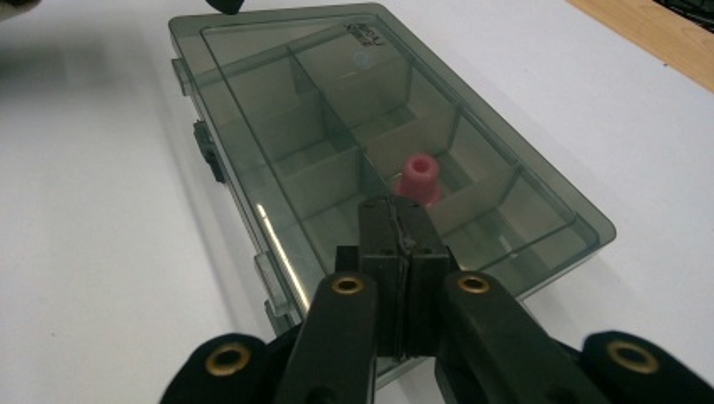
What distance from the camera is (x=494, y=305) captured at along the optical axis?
2.50 inches

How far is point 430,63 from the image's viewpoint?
0.212 meters

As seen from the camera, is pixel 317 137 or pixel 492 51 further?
pixel 492 51

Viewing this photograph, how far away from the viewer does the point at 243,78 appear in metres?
0.210

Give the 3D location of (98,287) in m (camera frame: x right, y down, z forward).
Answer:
(-0.137, 0.045, 0.194)

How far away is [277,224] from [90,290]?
4.74 inches

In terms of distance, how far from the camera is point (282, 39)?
0.231m

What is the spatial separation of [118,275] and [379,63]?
0.189m

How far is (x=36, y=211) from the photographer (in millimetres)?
220

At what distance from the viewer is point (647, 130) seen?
23.7cm

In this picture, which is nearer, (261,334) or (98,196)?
(261,334)

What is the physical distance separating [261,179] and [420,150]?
93mm

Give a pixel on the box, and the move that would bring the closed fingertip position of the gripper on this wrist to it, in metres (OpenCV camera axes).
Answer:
[337,101], offset (-0.020, -0.067, 0.107)

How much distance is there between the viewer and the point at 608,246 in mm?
196

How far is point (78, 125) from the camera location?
258 millimetres

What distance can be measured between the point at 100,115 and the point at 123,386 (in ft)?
0.630

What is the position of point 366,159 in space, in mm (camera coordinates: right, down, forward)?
(5, -21, 184)

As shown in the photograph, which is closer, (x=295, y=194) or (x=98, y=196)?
(x=295, y=194)
